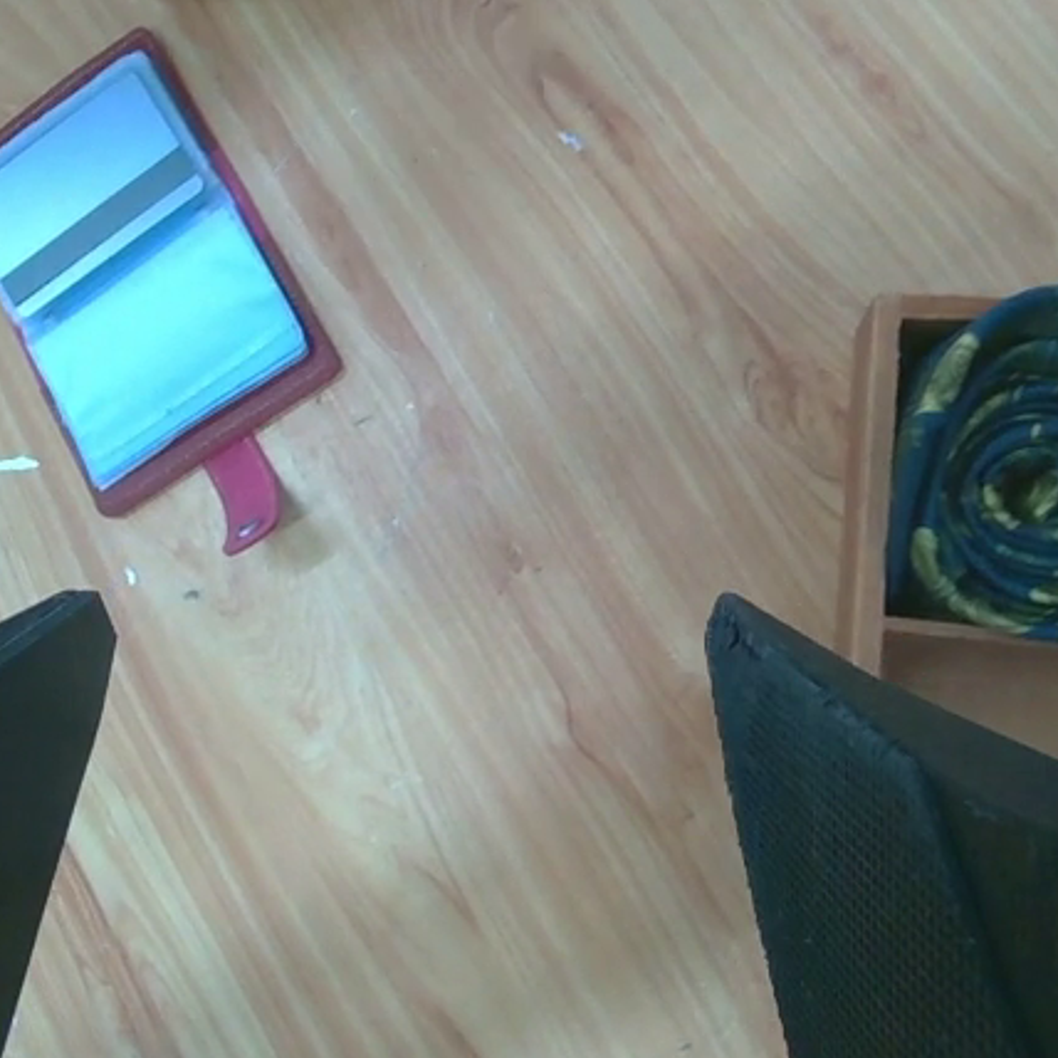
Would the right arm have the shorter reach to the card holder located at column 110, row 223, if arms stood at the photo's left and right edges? No
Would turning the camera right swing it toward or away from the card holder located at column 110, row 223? Away from
